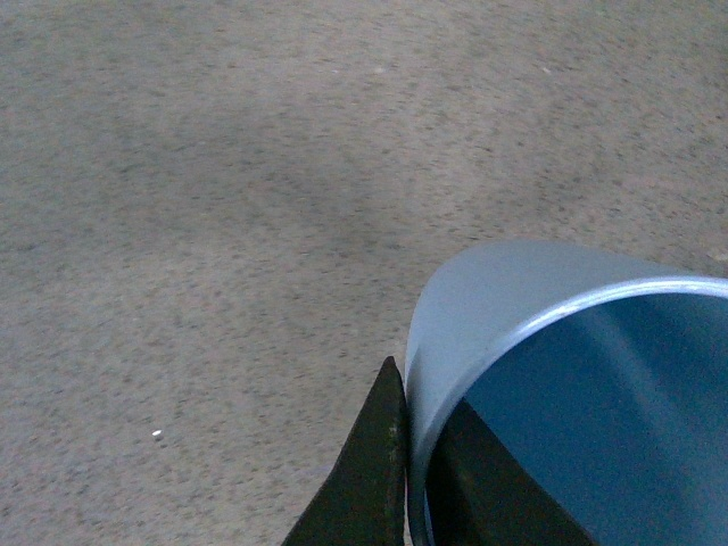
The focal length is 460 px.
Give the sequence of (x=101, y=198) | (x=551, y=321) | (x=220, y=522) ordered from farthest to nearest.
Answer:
(x=101, y=198) > (x=220, y=522) > (x=551, y=321)

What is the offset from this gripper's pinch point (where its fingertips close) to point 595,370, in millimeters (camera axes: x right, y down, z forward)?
(67, 8, 47)

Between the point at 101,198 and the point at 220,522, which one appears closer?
the point at 220,522

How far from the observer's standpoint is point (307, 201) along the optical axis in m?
0.29

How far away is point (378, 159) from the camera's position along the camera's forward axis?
289 millimetres

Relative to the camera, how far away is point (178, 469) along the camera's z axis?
267mm

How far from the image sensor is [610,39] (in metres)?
0.30

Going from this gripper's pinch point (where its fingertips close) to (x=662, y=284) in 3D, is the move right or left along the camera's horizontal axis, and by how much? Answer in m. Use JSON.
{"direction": "right", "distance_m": 0.036}

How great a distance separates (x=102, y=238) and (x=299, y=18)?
19.3 cm

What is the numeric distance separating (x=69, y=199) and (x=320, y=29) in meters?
0.20

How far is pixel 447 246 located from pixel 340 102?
0.12 meters

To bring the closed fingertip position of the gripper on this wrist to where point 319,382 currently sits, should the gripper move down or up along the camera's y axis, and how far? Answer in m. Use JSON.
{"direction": "down", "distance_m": 0.041}

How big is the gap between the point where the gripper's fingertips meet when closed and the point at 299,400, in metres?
0.18

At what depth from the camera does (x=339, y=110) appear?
0.963 feet

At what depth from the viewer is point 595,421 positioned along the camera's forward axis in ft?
0.46

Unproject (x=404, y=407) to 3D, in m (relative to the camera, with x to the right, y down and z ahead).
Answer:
(0.007, 0.023, 0.081)

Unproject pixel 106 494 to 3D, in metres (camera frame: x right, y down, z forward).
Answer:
(-0.152, 0.127, 0.265)

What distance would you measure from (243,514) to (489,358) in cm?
24.9

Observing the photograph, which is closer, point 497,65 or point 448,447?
point 448,447

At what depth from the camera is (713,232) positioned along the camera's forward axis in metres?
0.28

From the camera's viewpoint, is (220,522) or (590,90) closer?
(220,522)

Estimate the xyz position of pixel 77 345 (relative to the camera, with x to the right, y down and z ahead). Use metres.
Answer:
(-0.175, 0.040, 0.276)

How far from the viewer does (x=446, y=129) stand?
0.958 feet

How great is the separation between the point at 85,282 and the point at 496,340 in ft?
0.94

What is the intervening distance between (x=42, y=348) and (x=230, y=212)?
0.14 meters

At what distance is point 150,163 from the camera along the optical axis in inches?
11.40

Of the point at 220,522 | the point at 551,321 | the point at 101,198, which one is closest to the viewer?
the point at 551,321
